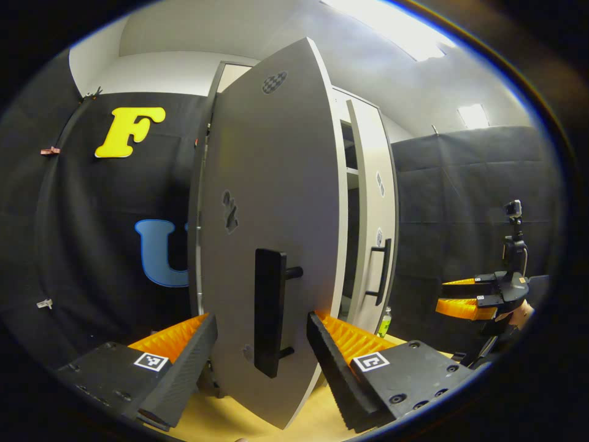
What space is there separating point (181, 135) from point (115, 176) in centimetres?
36.0

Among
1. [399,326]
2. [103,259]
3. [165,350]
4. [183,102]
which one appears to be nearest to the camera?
[165,350]

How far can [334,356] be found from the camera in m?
0.078

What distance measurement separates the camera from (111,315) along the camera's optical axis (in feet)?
1.528

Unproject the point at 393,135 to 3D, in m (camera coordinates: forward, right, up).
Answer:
(2.047, 1.303, 1.211)

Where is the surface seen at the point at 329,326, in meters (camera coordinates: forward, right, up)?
(0.115, 0.027, -0.081)

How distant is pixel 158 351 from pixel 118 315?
2.927 feet

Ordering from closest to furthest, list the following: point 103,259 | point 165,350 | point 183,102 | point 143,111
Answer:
point 165,350
point 103,259
point 143,111
point 183,102

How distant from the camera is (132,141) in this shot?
54.6 cm

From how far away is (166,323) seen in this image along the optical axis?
2.085ft

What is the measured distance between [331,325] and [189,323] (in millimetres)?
98

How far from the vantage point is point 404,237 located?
4.360ft

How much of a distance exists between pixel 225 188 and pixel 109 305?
0.840 metres

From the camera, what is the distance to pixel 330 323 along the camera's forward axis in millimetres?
119

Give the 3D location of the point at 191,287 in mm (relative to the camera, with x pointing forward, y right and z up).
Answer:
(304, -186, -140)

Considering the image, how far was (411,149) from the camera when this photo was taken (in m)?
1.272

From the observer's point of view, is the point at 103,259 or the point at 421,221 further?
the point at 421,221

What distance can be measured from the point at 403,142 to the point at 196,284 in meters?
1.739

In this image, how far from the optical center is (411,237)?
1.267 metres

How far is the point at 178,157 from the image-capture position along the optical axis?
0.689 m

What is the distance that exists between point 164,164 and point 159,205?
20.1 centimetres

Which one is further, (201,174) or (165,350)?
(201,174)

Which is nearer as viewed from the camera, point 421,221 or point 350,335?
point 350,335
